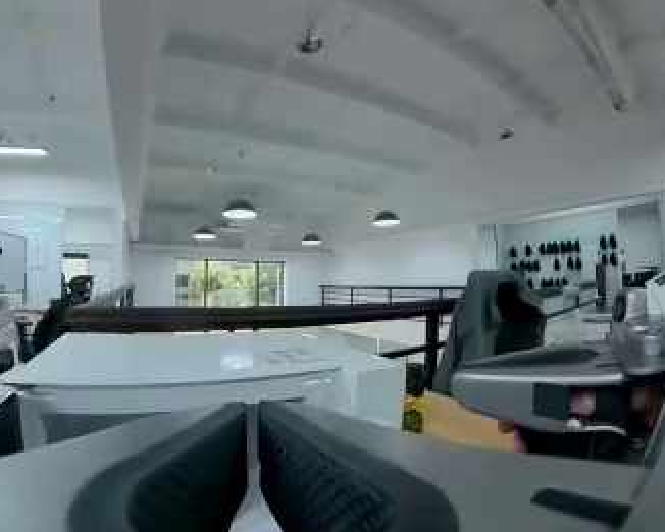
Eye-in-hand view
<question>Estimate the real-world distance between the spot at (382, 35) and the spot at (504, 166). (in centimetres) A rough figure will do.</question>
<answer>529 centimetres</answer>
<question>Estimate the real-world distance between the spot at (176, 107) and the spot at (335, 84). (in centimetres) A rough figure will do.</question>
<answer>256 centimetres</answer>
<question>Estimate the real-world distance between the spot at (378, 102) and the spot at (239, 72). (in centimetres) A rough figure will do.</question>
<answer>229 centimetres</answer>
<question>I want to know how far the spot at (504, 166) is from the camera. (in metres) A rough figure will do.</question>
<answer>7.26 metres</answer>
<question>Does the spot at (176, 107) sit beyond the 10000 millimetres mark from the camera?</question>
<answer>no</answer>
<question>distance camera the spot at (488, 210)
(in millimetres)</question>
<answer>7478 millimetres</answer>
